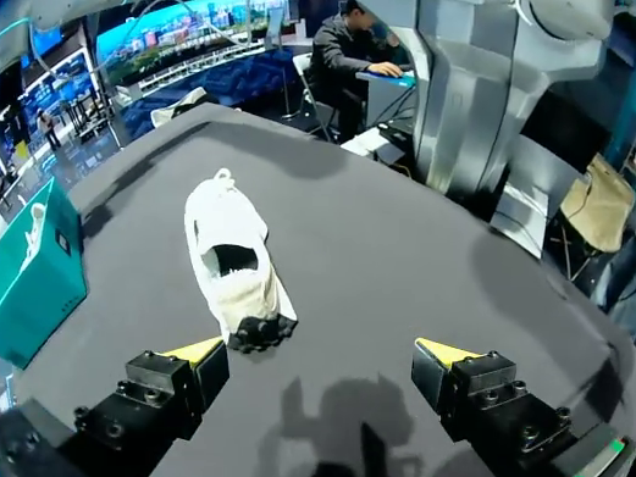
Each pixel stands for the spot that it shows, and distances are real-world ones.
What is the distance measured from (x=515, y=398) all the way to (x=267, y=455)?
0.26 metres

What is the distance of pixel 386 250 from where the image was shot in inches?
14.21

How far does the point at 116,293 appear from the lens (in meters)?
0.33

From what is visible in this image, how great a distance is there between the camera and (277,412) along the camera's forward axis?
22.7 centimetres

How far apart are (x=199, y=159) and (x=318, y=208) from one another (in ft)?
1.17

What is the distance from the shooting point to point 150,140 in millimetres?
709

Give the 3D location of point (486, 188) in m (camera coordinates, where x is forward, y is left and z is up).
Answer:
(0.698, -0.541, 0.170)

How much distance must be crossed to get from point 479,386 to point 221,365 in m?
0.10

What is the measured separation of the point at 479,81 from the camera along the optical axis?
1.459ft

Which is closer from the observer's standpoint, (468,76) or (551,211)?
(468,76)

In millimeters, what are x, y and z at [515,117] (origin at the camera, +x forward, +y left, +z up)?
(480, -516, 332)

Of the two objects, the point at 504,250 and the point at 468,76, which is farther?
the point at 468,76

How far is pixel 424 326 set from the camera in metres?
0.28

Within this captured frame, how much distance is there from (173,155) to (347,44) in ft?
3.68

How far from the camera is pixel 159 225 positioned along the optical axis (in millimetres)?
425

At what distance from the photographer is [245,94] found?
2228 mm

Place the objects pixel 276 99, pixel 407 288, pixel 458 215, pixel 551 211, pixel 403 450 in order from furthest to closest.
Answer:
1. pixel 276 99
2. pixel 551 211
3. pixel 458 215
4. pixel 407 288
5. pixel 403 450
